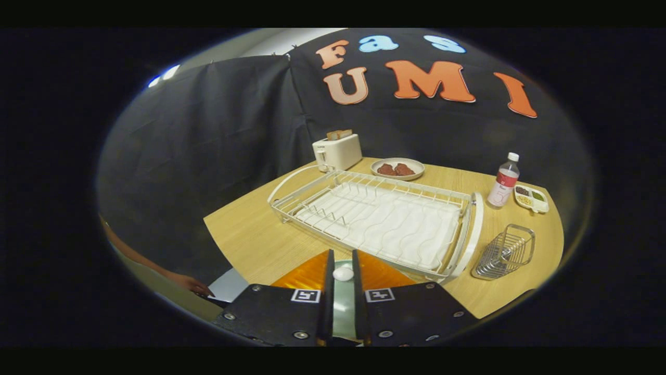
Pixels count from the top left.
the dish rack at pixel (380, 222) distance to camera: 403 mm
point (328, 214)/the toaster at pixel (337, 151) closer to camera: Point (328, 214)
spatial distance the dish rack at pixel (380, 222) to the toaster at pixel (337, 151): 368 mm
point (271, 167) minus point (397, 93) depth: 547 mm
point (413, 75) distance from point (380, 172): 510 mm
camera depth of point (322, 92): 814 mm
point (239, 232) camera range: 447 mm
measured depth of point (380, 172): 625 mm
